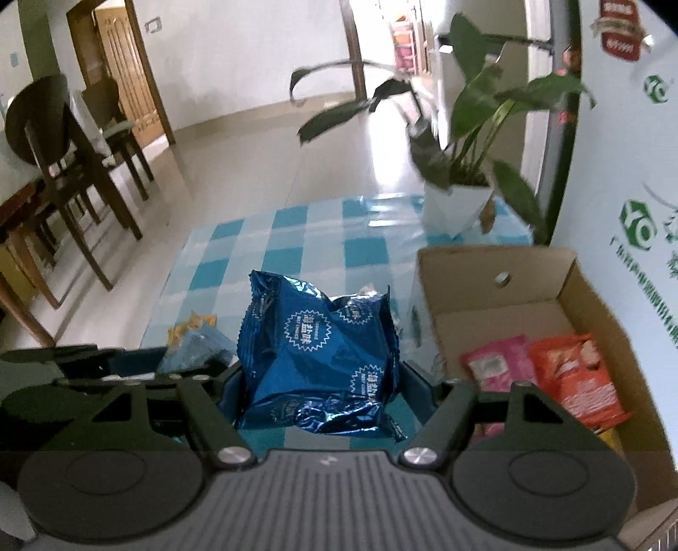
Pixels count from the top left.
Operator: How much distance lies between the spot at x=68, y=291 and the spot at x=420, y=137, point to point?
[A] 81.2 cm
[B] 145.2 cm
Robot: [B] 145.2 cm
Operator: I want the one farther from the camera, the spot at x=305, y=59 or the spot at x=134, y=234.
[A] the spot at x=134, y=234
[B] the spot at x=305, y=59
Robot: [B] the spot at x=305, y=59
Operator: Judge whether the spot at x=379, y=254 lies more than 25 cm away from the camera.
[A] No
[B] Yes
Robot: [B] Yes
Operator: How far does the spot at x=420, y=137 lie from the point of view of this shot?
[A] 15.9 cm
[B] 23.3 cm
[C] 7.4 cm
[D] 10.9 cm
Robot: [B] 23.3 cm
